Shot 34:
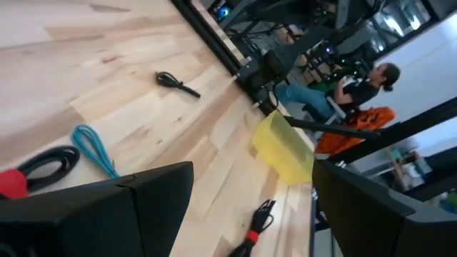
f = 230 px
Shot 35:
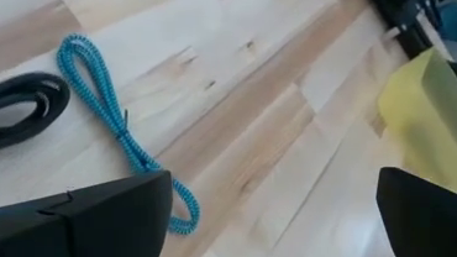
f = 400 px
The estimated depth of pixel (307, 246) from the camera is 364 mm.
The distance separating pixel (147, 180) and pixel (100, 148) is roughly 185 mm.
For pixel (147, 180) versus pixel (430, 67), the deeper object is pixel (430, 67).
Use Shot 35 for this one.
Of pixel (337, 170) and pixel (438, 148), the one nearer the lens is pixel (337, 170).
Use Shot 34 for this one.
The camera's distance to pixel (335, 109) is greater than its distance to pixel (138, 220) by 1947 mm.
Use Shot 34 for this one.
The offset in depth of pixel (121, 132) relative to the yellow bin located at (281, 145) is -227 mm.
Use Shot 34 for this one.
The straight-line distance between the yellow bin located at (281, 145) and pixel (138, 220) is 536 mm.
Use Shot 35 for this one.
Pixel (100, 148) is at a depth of 269 mm.
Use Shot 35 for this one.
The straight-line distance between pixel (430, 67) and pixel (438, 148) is 123 mm.
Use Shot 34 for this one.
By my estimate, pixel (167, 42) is 559 mm from the camera.
